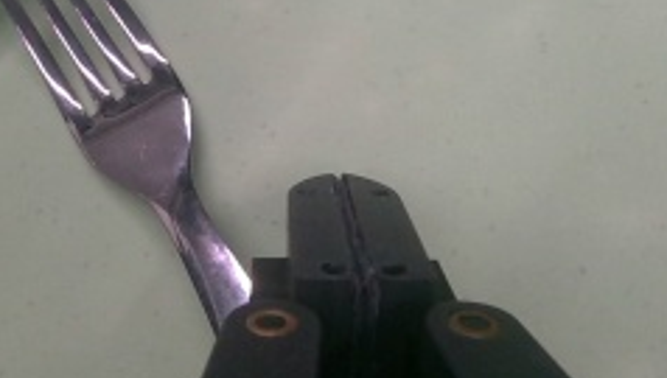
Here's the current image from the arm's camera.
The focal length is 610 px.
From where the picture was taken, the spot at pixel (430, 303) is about 8cm away.
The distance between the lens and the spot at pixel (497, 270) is 11cm.
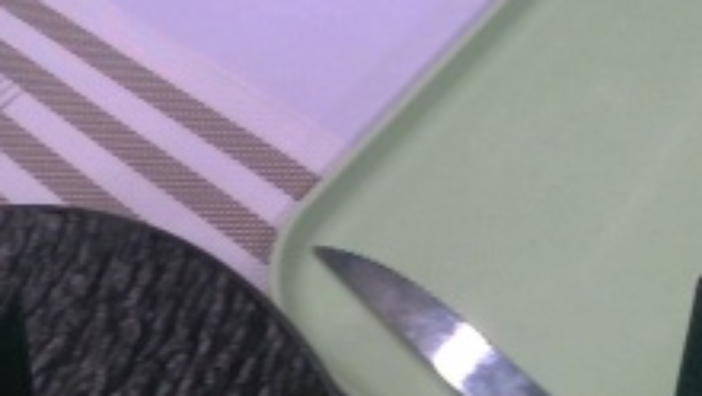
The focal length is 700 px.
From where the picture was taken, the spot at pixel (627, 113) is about 23cm away.
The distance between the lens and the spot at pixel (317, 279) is 19cm.
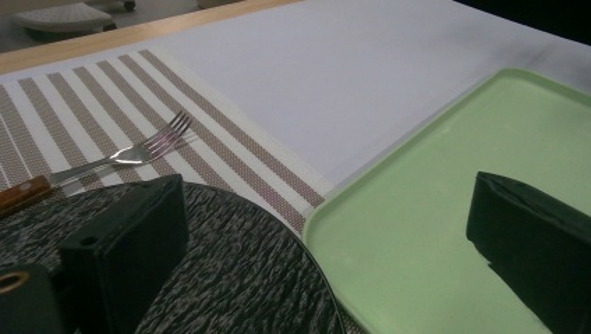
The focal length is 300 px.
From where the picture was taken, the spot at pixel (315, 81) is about 34cm away.
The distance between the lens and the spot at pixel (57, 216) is 17cm.
